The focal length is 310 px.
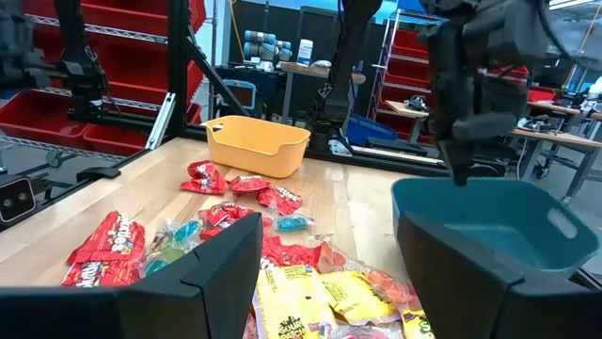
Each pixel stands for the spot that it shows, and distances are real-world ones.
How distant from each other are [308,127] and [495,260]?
2.302 feet

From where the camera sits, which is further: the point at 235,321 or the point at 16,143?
the point at 16,143

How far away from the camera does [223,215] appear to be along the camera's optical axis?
417 mm

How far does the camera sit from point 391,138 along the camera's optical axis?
2.69m

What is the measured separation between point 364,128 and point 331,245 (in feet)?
7.92

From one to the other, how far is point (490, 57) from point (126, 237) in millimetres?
451

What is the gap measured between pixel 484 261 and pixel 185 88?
76.0cm

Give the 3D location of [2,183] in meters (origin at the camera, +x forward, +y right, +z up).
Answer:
(0.340, -0.337, -0.013)

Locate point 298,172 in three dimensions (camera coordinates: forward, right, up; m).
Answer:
(0.662, -0.006, -0.002)

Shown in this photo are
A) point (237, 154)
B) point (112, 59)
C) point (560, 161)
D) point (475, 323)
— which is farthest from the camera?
point (560, 161)

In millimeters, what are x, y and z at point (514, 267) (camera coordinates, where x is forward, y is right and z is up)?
(67, 48, -21)

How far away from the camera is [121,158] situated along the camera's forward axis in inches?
66.44

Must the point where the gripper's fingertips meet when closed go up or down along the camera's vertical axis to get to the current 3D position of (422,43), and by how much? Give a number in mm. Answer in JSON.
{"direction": "up", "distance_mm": 191}

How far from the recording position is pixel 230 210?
0.43 meters

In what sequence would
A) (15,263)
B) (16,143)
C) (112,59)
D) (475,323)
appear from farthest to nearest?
(16,143) → (112,59) → (15,263) → (475,323)

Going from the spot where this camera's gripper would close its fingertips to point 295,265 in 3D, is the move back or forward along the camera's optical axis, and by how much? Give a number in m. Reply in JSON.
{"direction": "forward", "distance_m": 0.232}

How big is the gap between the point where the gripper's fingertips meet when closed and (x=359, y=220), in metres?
0.40

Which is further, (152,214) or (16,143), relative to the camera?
(16,143)

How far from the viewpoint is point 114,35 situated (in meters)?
1.57

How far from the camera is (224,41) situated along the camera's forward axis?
3.22 m

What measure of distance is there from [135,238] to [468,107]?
0.43 metres

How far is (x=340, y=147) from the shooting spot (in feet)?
2.59

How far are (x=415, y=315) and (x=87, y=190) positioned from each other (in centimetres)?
47.8

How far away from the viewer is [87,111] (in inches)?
29.54

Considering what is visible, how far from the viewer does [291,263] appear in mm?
342

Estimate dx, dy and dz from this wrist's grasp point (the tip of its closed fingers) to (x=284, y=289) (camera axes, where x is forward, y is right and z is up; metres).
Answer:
(0.184, -0.027, -0.095)

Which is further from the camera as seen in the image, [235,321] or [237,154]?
[237,154]
